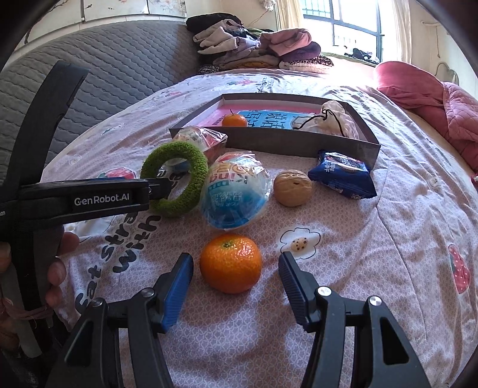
**Question:** How wide is the orange located at <231, 259>, for grasping purposes?
a: 3.9 centimeters
b: 1.9 centimeters
c: 7.9 centimeters
d: 16.1 centimeters
**Answer:** a

**Question:** What's farther from the viewpoint: the walnut or the orange located at <231, 259>?
a: the orange
b: the walnut
**Answer:** b

**Question:** What distance separates the box from the camera?
a: 35.7 centimeters
b: 21.6 centimeters
**Answer:** b

